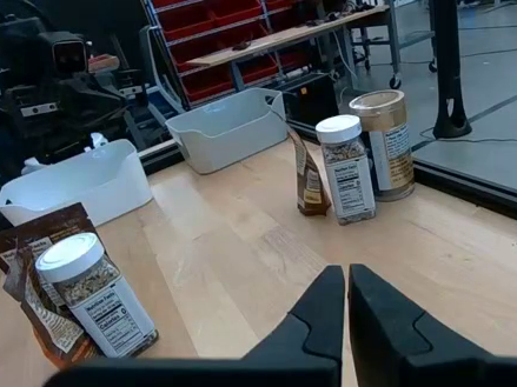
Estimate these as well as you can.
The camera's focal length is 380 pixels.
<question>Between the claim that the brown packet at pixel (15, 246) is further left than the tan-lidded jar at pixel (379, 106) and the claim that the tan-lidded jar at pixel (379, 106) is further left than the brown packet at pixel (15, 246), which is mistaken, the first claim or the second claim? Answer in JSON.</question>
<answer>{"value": "the second claim"}</answer>
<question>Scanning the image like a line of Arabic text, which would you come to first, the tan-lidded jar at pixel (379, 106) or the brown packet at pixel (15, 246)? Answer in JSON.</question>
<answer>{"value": "the tan-lidded jar"}</answer>
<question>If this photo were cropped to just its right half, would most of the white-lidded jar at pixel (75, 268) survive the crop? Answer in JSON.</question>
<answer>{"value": "no"}</answer>
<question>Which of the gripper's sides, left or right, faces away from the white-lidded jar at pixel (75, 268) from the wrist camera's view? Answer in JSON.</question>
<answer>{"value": "right"}</answer>
